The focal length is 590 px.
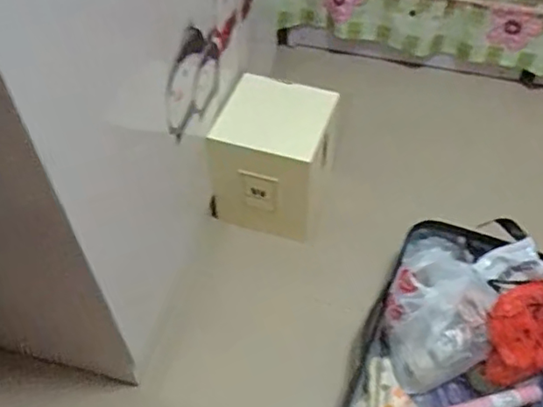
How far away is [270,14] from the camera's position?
1989mm

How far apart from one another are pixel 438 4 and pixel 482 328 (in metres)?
1.056

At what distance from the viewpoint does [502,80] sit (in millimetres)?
1951

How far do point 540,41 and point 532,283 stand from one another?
0.880m

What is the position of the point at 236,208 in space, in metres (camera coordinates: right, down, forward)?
(-0.090, 0.014, 1.527)

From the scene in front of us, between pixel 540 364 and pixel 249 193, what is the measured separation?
0.768 meters

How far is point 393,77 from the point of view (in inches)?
82.02

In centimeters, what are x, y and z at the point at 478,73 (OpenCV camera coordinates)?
(69.0, -43.5, 196.6)

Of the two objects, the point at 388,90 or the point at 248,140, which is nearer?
the point at 248,140

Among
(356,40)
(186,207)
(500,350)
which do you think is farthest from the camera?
(356,40)

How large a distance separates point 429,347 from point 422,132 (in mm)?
1099

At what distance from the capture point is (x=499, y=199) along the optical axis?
2.079 meters

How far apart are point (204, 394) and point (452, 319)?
0.669 m

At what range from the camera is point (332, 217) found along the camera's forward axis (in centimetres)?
164.9

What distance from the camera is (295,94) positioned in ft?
4.796

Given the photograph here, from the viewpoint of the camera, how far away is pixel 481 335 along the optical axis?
1.264 meters

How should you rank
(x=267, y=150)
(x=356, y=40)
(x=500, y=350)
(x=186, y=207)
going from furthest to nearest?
(x=356, y=40) > (x=186, y=207) > (x=267, y=150) > (x=500, y=350)

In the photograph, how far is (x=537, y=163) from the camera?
1.998 metres

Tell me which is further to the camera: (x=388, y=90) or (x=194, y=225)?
(x=388, y=90)

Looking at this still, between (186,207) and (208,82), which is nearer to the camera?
(208,82)

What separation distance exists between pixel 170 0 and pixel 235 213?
59.9cm

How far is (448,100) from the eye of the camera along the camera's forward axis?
207.1cm

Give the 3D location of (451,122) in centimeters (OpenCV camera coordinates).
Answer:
(64.0, -28.7, 209.8)
